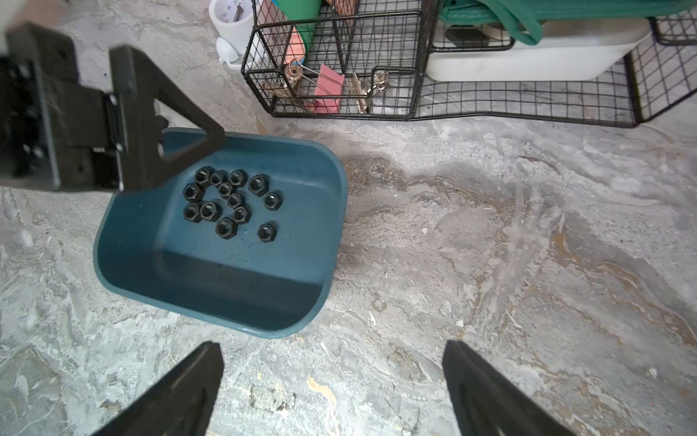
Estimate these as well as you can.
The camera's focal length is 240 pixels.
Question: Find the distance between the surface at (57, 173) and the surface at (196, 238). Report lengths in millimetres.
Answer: ~182 mm

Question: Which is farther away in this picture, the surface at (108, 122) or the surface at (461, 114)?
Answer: The surface at (461, 114) is the farther one.

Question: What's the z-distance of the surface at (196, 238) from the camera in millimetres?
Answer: The surface at (196, 238) sits about 297 mm away.

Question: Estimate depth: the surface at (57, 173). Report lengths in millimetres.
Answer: 123 mm, roughly.

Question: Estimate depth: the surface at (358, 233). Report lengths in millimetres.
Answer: Roughly 269 mm from the viewpoint.

